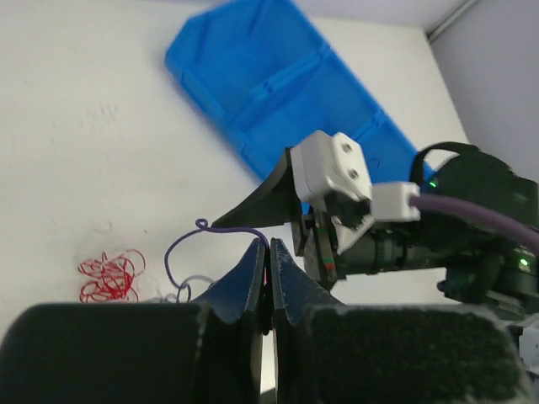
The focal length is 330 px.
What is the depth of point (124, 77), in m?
0.537
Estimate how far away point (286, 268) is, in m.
0.104
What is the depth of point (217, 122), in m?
0.544
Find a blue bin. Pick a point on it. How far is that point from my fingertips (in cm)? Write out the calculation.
Where the fingertips would meet: at (267, 245), depth ≈ 14.9 cm
Blue bin: at (251, 61), depth ≈ 64.2 cm
Ahead = object depth - fingertip depth = 64.2 - 14.9 = 49.3 cm
Right of the fingertips ≈ -3.8 cm
Down from the fingertips ≈ -30.2 cm
Straight-line distance = sqrt(ahead^2 + right^2 + down^2) = sqrt(49.3^2 + (-3.8)^2 + (-30.2)^2) = 57.9 cm
